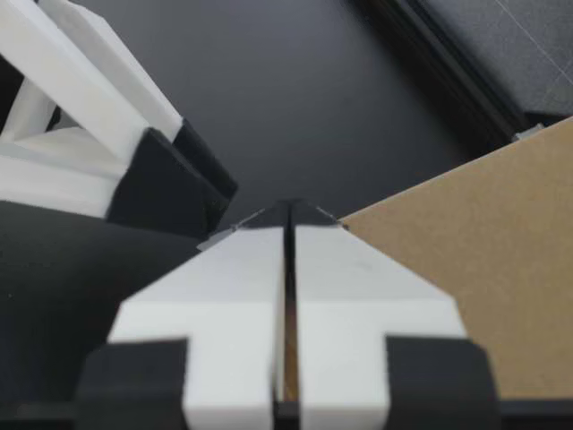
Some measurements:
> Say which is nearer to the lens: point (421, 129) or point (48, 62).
Point (48, 62)
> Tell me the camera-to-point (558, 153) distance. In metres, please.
About 0.179 metres
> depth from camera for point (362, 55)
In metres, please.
About 0.334 metres
